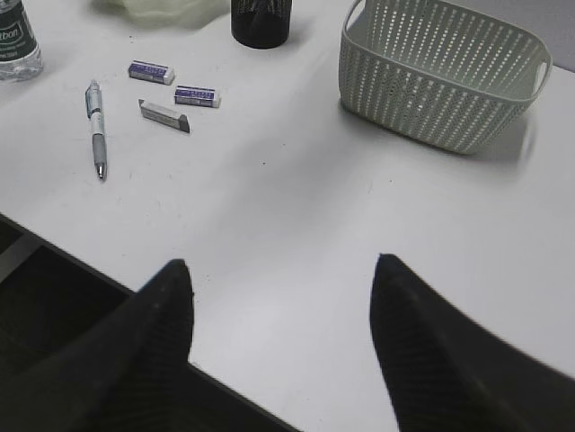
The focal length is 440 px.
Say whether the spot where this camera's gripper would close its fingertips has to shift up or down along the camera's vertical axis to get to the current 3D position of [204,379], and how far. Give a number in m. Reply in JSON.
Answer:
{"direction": "down", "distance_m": 0.102}

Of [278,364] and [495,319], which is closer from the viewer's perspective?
[278,364]

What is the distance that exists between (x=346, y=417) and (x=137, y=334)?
0.267 meters

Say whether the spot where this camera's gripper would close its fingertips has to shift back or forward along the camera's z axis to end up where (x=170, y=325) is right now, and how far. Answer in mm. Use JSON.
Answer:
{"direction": "back", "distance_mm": 23}

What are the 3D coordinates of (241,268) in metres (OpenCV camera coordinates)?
(-0.040, 0.057, 0.368)

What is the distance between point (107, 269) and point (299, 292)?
0.156 m

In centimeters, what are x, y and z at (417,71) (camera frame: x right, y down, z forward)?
(11.9, -11.9, 41.2)

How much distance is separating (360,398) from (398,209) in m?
0.178

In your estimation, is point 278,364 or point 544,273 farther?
point 544,273

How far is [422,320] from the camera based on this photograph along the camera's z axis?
0.086 metres

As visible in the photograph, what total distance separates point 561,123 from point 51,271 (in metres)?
1.088

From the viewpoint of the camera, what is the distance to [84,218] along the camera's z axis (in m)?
0.385

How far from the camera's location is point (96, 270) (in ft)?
1.170

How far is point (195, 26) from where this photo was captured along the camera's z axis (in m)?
0.575

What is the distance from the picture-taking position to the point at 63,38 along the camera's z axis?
534mm

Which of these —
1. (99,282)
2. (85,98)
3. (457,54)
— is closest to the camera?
(99,282)

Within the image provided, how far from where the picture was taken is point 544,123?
0.523 meters

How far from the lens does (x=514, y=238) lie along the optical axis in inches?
16.30

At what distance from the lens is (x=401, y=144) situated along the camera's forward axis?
479mm

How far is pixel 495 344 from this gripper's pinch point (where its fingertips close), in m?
0.057

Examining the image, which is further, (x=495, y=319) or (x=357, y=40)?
(x=357, y=40)

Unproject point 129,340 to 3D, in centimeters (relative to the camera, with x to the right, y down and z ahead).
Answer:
(-2.8, 2.5, 7.9)

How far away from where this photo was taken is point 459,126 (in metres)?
0.442

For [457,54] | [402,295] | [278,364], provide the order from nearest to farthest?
[402,295]
[278,364]
[457,54]

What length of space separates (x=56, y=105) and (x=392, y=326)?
46.8 centimetres

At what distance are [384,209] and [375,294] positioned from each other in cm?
31.4

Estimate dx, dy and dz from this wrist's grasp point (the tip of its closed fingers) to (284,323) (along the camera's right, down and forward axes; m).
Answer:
(-0.003, 0.070, 0.222)
